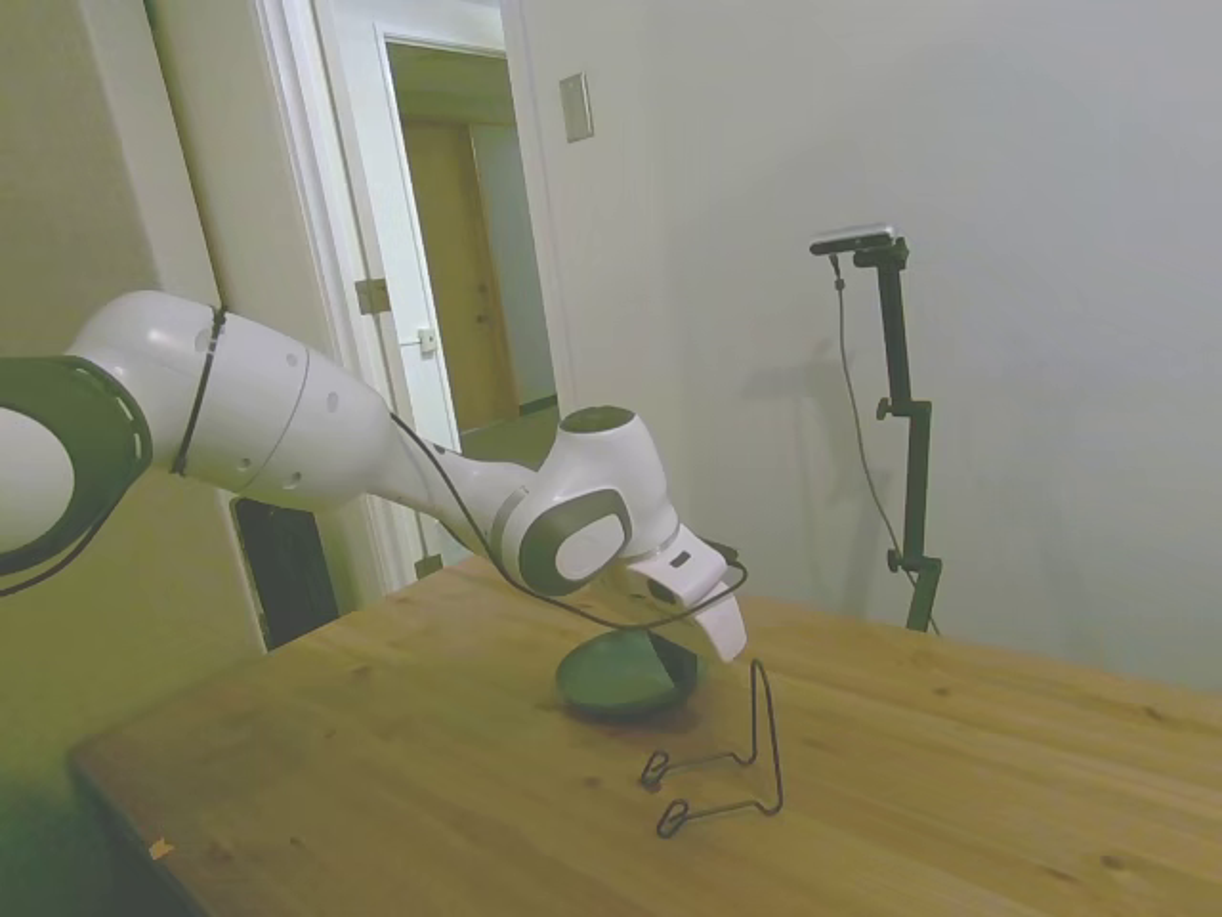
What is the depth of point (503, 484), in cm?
67.5
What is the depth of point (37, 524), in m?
0.345
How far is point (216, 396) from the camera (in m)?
0.436
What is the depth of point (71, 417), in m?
0.356
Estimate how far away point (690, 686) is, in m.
0.818
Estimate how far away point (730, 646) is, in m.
0.699
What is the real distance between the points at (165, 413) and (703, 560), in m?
0.449
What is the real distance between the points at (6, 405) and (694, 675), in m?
0.653
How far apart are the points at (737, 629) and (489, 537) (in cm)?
24.7
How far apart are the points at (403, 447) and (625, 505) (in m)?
0.194
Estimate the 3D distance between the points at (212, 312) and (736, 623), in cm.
49.7
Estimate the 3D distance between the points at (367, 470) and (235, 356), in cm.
10.9
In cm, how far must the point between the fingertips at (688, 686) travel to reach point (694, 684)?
1.2
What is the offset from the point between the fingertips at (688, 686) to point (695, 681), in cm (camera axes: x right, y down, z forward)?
0.7, -0.9, -0.9
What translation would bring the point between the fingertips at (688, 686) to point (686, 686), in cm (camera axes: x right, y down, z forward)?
-0.4, -0.6, -2.0
